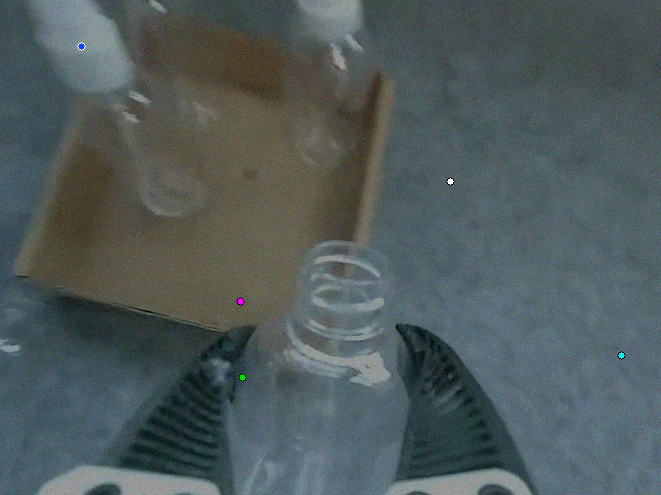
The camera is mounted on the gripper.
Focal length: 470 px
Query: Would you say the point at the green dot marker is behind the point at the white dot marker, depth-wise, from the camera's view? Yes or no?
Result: no
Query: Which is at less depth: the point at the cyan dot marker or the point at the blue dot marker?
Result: point at the blue dot marker
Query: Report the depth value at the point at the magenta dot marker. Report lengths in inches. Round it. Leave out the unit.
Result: 10
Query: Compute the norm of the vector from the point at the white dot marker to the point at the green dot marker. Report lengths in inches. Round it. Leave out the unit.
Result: 9
